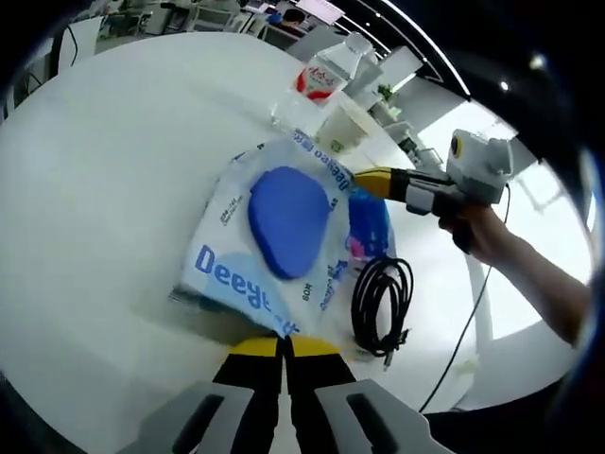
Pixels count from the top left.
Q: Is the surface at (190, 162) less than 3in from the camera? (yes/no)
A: No.
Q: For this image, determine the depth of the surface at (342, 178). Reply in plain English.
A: The depth is 9.0in.
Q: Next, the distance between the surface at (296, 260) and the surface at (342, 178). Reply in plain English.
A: They're about 5.2in apart.
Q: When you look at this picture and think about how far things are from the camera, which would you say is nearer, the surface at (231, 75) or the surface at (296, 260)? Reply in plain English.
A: It's the surface at (296, 260).
